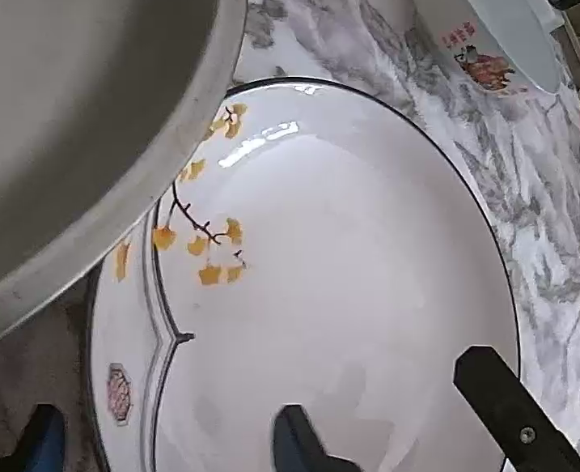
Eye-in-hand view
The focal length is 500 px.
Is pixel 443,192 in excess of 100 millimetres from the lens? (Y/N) Y.
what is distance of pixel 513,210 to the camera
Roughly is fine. Close to 28 centimetres.
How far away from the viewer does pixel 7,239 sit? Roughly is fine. Approximately 8 centimetres.
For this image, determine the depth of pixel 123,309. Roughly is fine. 12 centimetres from the camera.
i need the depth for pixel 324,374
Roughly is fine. 17 centimetres.
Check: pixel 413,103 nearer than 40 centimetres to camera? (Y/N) Y.
